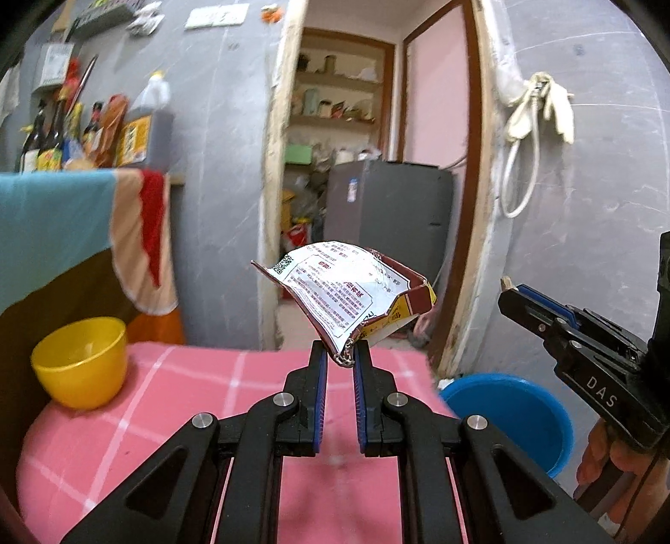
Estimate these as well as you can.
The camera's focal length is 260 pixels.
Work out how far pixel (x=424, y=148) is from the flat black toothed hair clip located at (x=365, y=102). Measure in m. Can't see any flat black toothed hair clip.
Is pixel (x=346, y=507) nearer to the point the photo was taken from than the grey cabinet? Yep.
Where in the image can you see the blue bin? (x=513, y=414)
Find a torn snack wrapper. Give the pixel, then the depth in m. (x=342, y=298), 0.116 m
